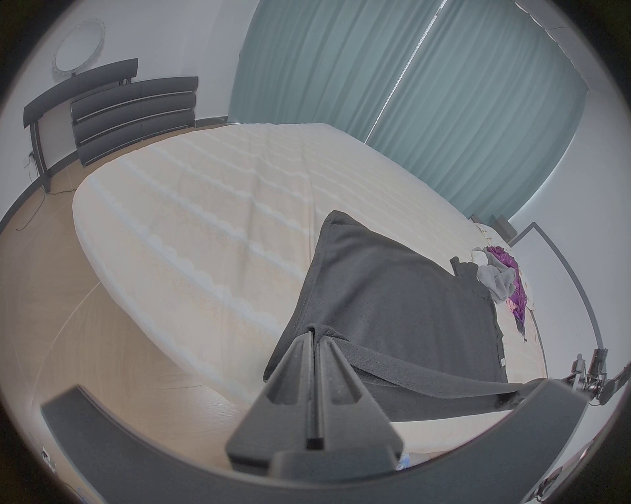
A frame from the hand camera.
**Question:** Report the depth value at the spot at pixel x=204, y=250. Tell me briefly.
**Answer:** Estimated at 7.4 inches.

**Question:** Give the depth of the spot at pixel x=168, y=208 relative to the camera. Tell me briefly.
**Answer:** Around 7.9 inches.

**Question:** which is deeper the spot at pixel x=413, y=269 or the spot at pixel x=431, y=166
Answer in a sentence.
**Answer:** The spot at pixel x=431, y=166 is deeper.

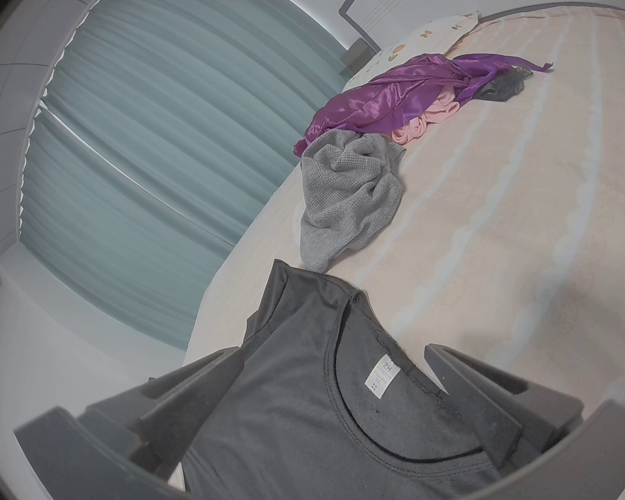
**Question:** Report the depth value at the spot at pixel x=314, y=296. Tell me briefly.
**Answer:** Estimated at 10.1 inches.

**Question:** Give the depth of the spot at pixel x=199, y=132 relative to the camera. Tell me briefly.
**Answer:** Around 44.9 inches.

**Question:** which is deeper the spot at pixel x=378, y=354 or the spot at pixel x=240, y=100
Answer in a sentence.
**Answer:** The spot at pixel x=240, y=100 is deeper.

